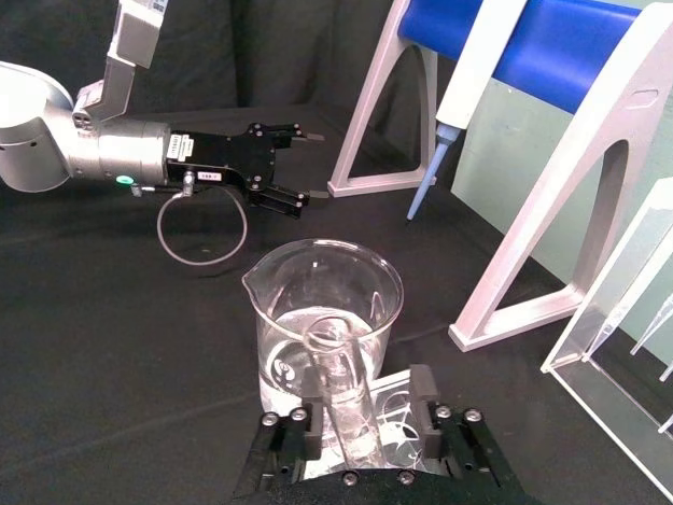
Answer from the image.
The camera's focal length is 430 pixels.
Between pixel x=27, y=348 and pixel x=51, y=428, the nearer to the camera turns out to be pixel x=51, y=428.
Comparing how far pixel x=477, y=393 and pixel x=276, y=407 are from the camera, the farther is pixel x=477, y=393.
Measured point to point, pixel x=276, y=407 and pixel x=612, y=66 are 12.1 in apart.
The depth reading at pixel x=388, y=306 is 10.8 in.
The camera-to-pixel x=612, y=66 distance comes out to 10.4 in.
